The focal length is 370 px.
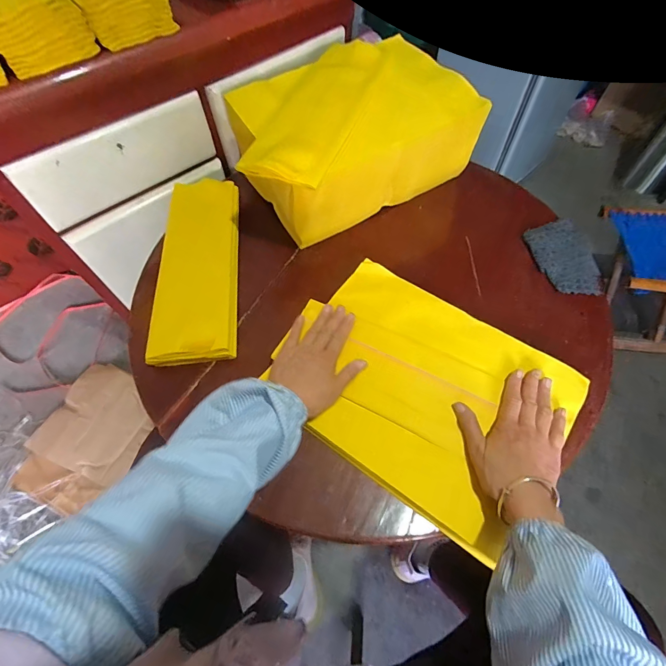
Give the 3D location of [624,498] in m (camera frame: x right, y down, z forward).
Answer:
(0.755, 0.429, 0.947)

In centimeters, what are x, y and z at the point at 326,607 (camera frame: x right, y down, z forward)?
(-1.4, 59.9, 79.9)

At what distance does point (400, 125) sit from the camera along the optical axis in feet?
1.793

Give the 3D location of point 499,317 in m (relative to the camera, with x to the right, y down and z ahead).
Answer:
(0.274, -0.026, 0.603)

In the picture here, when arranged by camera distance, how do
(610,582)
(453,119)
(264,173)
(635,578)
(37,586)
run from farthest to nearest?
(635,578)
(453,119)
(264,173)
(610,582)
(37,586)

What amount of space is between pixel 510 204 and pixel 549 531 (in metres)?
0.567

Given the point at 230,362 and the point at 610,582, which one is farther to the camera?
the point at 230,362

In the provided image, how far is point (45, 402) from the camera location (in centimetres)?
106.1

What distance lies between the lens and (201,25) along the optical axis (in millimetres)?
595

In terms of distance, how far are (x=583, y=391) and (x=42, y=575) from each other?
22.39 inches

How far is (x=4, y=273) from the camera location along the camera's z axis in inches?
47.09

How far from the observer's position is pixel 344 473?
450mm

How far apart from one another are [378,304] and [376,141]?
0.238 meters

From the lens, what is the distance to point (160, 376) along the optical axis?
21.52 inches

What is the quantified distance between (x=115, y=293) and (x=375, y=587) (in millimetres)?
879

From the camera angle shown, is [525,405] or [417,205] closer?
[525,405]

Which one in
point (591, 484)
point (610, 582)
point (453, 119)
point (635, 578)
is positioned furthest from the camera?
point (591, 484)

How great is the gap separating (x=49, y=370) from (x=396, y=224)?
1.082m

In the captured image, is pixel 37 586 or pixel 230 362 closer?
pixel 37 586

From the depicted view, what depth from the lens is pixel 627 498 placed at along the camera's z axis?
943 millimetres

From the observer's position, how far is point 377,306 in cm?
54.6

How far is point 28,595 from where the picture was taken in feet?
0.650

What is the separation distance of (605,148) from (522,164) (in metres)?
0.685
